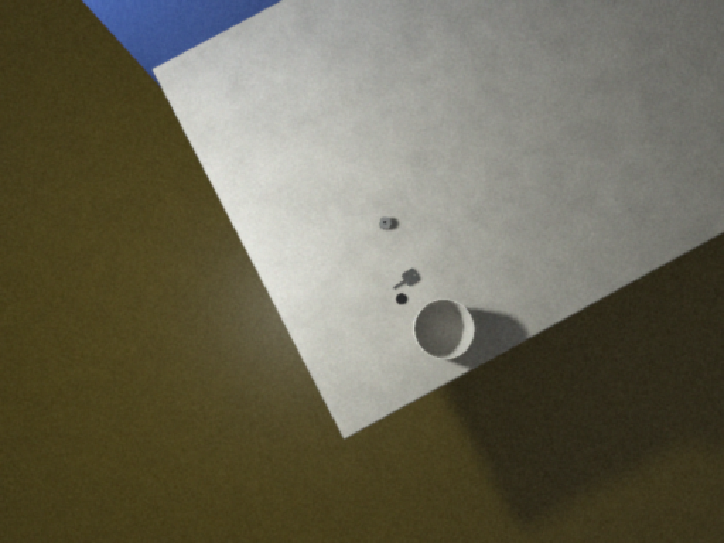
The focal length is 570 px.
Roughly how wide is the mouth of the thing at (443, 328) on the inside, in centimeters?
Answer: 9.0
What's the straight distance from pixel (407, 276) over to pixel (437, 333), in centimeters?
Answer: 10.8
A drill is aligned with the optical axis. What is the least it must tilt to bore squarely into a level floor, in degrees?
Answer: 7
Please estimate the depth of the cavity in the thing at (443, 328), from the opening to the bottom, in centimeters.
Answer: 9.3
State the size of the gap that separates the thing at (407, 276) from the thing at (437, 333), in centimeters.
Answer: 4.4
